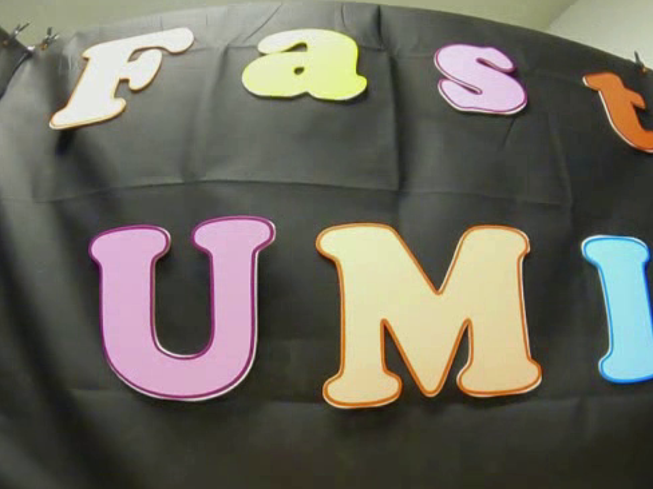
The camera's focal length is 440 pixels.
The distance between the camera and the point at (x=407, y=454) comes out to five hundred sixty-one millimetres.
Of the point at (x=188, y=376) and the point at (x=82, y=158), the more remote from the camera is the point at (x=82, y=158).
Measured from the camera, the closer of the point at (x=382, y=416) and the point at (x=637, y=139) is the point at (x=382, y=416).
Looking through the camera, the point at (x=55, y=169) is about seven hundred twenty-six millimetres away.
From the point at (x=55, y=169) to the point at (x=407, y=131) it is six hundred seventy-three millimetres.
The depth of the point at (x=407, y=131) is seven hundred fifty-four millimetres.
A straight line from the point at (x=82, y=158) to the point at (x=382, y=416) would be seven hundred sixty-two millimetres long.
